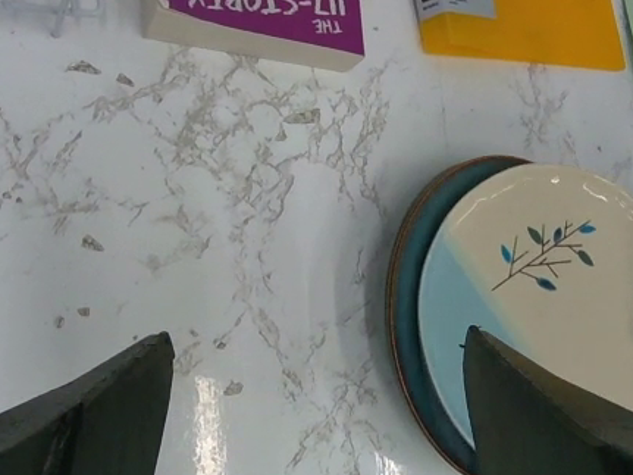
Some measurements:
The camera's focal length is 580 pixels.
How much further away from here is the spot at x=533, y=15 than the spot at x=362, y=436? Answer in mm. 138
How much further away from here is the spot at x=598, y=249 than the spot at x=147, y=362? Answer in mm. 256
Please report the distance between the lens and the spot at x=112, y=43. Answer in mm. 312
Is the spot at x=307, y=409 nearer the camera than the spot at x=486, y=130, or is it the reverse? spot at x=307, y=409
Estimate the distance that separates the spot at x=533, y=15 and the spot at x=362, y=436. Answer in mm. 361
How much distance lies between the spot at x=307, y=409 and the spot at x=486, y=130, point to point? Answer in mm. 248
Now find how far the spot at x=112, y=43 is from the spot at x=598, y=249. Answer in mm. 325
